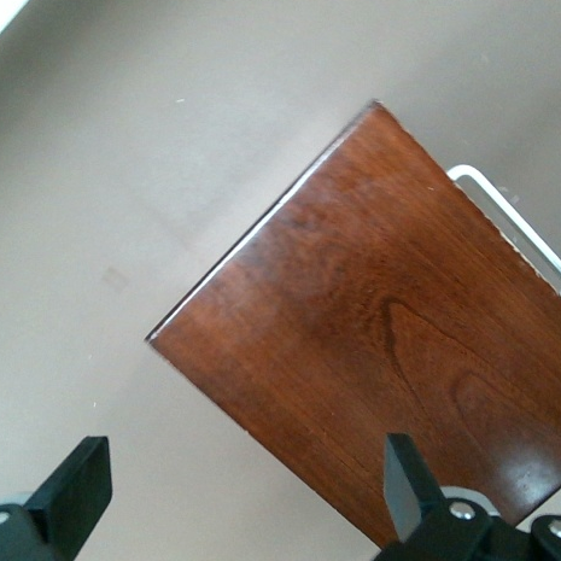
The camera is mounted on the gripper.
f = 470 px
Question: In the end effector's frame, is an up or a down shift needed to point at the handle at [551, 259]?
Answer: Up

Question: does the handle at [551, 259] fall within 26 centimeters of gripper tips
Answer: No

